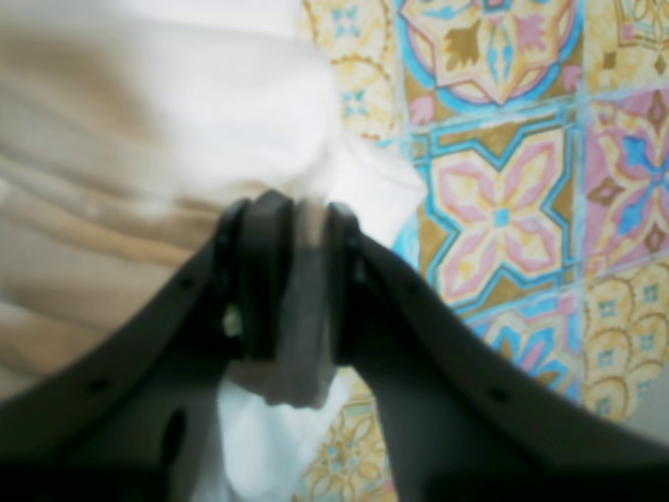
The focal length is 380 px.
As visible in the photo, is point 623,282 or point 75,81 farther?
point 623,282

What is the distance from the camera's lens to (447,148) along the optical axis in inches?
6.37

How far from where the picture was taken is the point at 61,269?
0.372 ft

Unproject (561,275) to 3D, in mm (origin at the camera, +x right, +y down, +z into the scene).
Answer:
(107, 12, 193)

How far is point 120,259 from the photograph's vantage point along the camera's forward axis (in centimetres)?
11.9

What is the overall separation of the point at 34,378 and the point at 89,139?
0.080 m

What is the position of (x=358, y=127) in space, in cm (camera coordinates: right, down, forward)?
(0.9, -4.7, 14.8)

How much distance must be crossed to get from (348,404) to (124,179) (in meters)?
0.130

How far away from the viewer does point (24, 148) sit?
0.106 meters

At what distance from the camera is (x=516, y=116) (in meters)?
0.170

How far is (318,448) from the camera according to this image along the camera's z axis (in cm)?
16.9

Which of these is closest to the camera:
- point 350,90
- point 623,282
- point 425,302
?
point 425,302

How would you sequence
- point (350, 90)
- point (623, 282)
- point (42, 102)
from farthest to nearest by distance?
point (623, 282), point (350, 90), point (42, 102)

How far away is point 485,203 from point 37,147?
168 mm

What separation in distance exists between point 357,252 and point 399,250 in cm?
7.3

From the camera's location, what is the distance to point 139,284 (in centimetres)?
12.1

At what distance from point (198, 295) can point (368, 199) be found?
0.265 feet

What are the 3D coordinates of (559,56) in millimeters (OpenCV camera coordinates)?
(95, -82, 172)

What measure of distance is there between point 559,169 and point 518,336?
79 millimetres

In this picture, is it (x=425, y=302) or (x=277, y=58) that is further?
(x=277, y=58)

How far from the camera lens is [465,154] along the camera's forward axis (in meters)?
0.165

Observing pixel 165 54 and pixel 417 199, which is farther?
pixel 417 199

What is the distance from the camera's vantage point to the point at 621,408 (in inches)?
8.83
